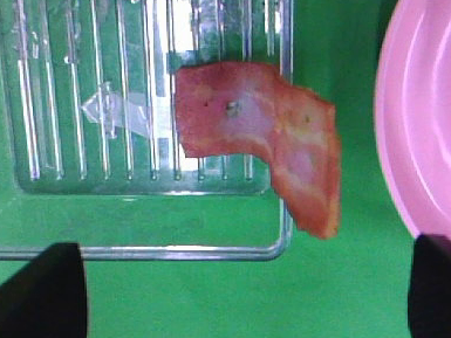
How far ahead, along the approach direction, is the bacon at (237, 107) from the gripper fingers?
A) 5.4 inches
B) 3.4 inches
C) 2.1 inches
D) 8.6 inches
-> A
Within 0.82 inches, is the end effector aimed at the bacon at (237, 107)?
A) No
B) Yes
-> B
